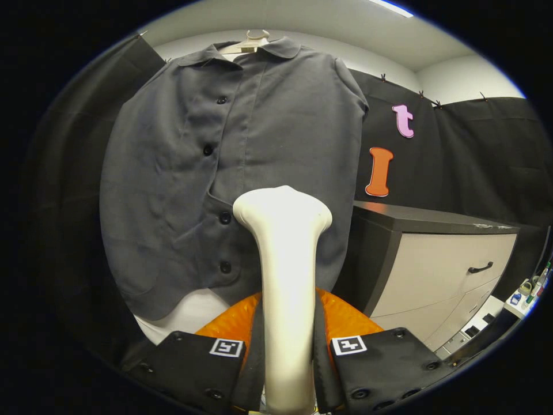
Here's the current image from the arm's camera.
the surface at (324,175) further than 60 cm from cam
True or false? False.
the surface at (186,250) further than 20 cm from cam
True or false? True.
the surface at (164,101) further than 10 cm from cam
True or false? True.
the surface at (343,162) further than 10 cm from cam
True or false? True.
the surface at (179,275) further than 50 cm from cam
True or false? False.
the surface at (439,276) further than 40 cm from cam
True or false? False.
